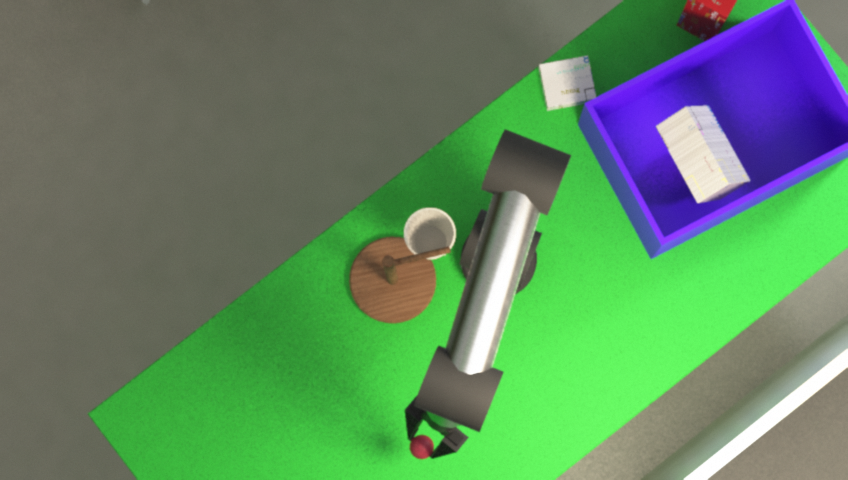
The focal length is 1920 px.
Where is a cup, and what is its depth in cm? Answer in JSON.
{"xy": [429, 231], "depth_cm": 314.2}
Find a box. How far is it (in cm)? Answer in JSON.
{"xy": [702, 153], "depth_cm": 306.6}
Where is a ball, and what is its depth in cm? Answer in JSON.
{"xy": [421, 446], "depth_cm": 306.9}
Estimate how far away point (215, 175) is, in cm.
389.3
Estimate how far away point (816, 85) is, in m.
3.188
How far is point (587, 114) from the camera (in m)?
3.116
